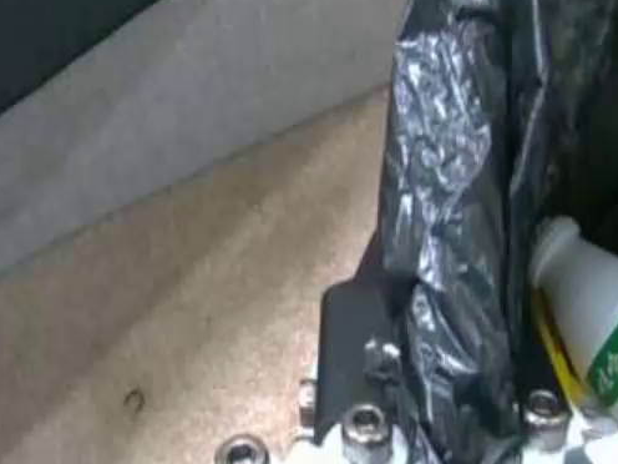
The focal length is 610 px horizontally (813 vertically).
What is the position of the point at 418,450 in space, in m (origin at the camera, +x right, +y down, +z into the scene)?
(0.018, 0.027, 0.098)

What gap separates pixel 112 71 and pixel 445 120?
1.108ft

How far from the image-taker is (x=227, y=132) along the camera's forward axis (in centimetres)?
47.6

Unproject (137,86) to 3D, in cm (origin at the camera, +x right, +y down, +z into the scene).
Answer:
(-11.6, -7.4, 41.8)

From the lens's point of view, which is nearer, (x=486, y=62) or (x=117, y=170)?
(x=486, y=62)

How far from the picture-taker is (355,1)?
466 mm

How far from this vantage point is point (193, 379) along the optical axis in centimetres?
47.1

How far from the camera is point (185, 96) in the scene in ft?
1.435

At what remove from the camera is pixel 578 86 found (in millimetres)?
111

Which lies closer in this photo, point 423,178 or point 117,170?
point 423,178

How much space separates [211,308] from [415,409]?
15.82 inches

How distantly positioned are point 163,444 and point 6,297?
0.182 meters

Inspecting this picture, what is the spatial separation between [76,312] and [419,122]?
45.6 cm

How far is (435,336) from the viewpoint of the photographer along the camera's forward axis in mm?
101

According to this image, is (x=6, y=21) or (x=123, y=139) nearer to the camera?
(x=6, y=21)

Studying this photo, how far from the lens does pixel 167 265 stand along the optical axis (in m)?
0.505

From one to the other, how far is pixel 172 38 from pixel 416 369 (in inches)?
13.41

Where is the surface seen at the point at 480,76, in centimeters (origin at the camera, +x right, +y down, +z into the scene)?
(3.0, -2.1, 10.8)

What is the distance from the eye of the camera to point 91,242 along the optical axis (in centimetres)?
52.5

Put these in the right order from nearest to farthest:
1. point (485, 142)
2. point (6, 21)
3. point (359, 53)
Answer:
point (485, 142) → point (6, 21) → point (359, 53)

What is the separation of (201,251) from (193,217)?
0.023 m

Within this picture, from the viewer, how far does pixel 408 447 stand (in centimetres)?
9.8

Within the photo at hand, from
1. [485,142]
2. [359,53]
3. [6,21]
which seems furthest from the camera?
[359,53]
